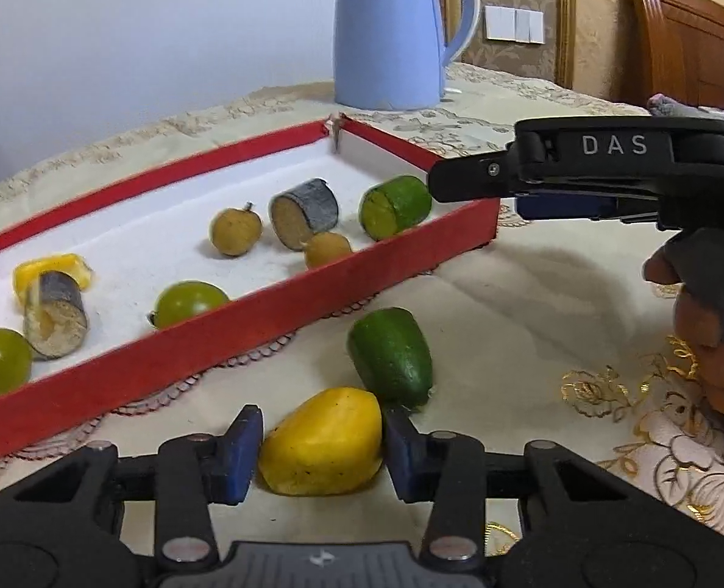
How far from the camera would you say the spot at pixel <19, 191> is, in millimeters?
398
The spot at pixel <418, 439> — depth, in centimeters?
11.1
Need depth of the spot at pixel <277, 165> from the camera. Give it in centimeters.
36.5
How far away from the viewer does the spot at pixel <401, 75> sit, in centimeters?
53.8
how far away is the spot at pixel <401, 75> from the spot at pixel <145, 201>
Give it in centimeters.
37.7
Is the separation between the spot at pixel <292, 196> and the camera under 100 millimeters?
Nope
